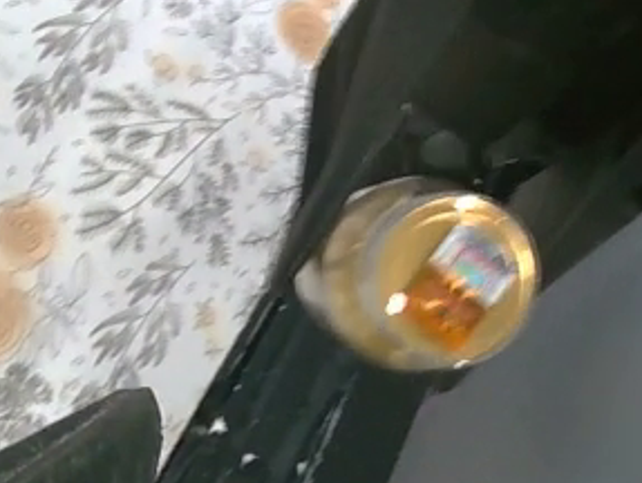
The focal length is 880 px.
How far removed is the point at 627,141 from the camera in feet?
0.733

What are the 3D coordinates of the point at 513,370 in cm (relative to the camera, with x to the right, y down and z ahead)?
(13.7, 9.1, 61.0)

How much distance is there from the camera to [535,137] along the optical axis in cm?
26.7

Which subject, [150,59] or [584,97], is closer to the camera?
[584,97]

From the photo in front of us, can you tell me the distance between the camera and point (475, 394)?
0.578m

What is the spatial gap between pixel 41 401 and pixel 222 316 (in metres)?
0.103

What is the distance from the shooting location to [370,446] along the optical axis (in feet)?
1.657

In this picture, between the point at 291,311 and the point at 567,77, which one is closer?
the point at 567,77

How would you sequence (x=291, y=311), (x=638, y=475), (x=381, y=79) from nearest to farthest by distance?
(x=381, y=79) < (x=291, y=311) < (x=638, y=475)

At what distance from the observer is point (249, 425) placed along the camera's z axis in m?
0.457

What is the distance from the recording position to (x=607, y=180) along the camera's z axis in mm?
223

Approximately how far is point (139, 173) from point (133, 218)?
23mm

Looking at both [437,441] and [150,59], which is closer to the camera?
[150,59]

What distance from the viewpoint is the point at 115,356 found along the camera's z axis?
1.362 ft

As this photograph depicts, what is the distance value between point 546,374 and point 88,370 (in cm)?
35.9

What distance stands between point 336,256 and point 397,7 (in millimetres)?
62

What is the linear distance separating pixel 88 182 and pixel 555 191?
248mm

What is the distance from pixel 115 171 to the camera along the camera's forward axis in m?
0.437

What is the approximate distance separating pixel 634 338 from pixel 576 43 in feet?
1.836

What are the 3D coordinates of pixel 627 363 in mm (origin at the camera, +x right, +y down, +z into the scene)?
(259, 103, 715)

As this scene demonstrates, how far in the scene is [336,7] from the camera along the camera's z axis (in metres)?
0.564

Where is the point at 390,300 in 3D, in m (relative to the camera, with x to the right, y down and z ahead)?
(0.016, 0.013, 0.193)

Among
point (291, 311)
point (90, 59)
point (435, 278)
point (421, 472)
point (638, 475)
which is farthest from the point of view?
point (638, 475)
